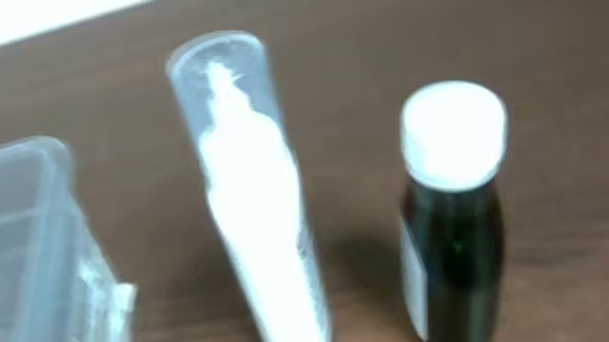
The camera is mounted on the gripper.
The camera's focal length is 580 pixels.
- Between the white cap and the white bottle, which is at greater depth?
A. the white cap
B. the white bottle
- B
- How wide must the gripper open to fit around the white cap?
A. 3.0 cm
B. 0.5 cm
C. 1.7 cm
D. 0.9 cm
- A
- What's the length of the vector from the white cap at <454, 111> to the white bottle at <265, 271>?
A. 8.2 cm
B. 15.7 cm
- A
